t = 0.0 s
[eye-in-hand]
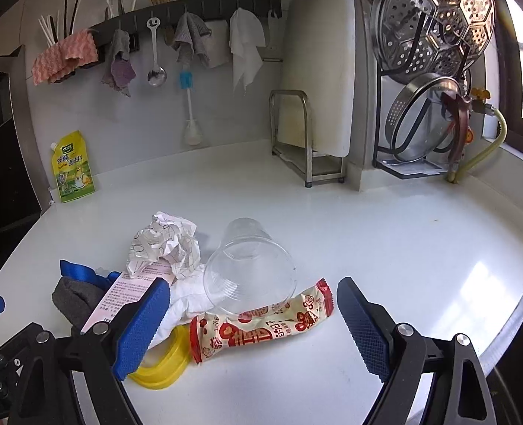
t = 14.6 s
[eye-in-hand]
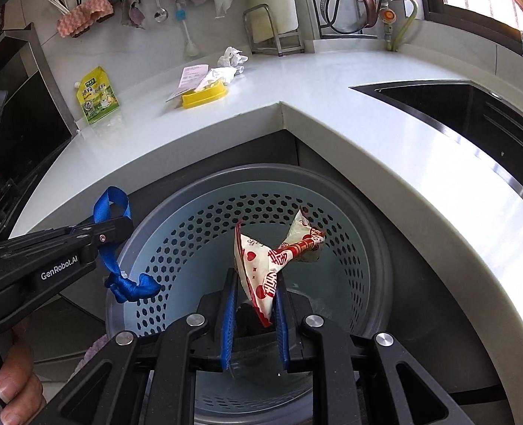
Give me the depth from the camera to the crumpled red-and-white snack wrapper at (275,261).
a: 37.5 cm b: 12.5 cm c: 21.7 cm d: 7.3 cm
b
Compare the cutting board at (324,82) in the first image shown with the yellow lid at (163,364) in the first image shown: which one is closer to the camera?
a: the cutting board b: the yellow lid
b
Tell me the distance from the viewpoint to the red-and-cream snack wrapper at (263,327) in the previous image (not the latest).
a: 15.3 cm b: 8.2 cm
a
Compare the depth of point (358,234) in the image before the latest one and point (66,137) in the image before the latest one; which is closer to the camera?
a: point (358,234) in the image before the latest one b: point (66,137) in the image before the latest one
a
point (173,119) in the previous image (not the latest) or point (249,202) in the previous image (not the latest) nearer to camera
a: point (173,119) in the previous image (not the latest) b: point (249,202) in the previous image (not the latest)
b
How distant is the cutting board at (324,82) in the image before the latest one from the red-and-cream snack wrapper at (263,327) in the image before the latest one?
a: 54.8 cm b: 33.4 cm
b
